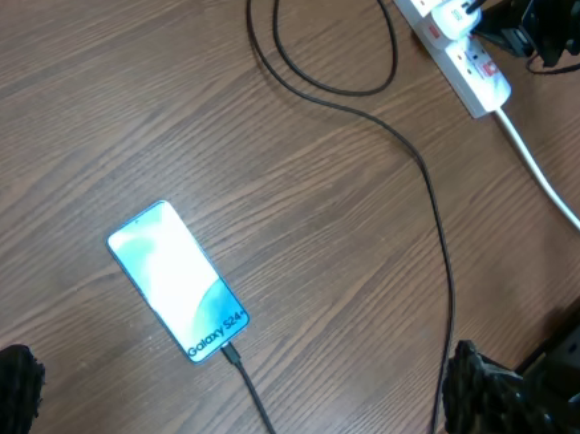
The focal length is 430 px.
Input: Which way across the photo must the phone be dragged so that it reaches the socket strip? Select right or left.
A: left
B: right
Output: B
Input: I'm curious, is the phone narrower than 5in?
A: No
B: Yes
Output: B
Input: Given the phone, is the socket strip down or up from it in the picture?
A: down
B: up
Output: B
